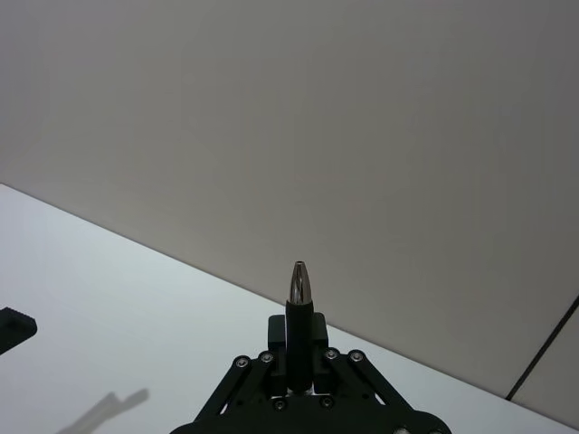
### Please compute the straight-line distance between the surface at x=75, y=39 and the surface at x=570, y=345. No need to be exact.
approximately 574 mm

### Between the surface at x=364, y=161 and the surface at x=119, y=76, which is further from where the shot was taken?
the surface at x=119, y=76

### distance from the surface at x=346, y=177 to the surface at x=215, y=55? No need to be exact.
approximately 160 mm

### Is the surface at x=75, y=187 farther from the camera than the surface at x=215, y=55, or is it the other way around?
the surface at x=75, y=187

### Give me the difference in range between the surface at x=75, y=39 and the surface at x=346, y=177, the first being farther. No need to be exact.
approximately 78 mm

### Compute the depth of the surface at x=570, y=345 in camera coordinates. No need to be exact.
approximately 296 mm

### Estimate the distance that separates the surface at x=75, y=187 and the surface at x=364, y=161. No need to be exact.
approximately 503 mm

